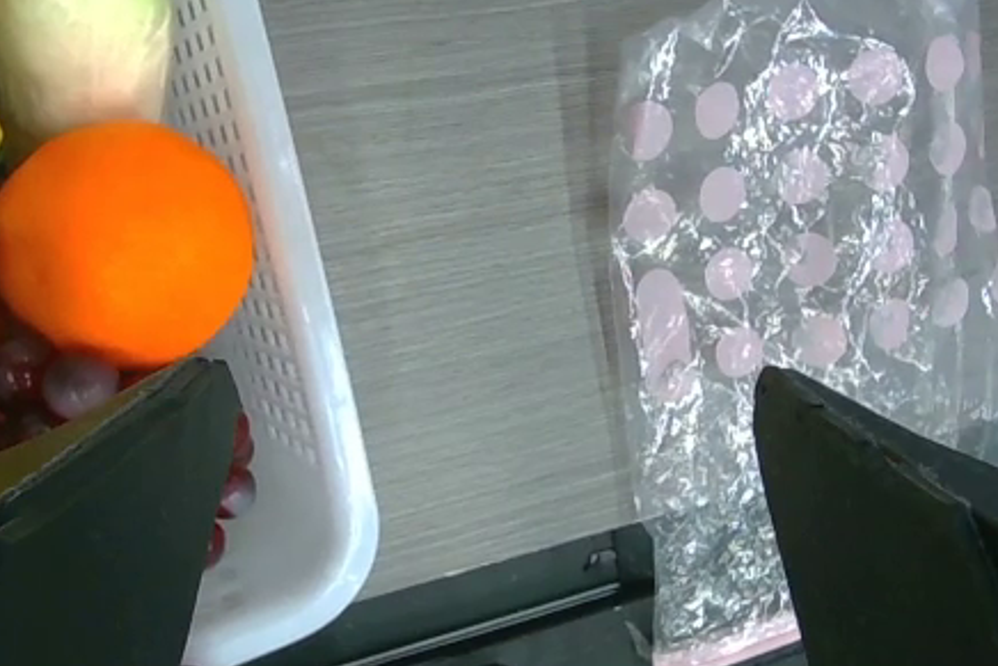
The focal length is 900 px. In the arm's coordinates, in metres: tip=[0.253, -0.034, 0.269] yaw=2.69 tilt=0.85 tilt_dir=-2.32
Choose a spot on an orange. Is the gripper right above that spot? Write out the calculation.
Orange: at (120, 239)
Going straight down, the gripper lands at: (310, 265)
Gap right in the picture ≈ -0.066 m
Gap up in the picture ≈ 0.018 m
Picture right, in the arm's axes = (cos(yaw), sin(yaw)) = (cos(2.69), sin(2.69)) = (-0.900, 0.436)
Picture up, in the arm's axes = (-sin(yaw), cos(yaw)) = (-0.436, -0.900)
Move = gap right * picture right + gap up * picture up = -0.066 * (-0.900, 0.436) + 0.018 * (-0.436, -0.900) = (0.052, -0.045) m
Target = tip + move = (0.253, -0.034) + (0.052, -0.045) = (0.305, -0.079) m
Length of the move = sqrt(0.052^2 + (-0.045)^2) = 0.069 m
Lined up (within 0.02 m)? 0.069 >= 0.02, so no
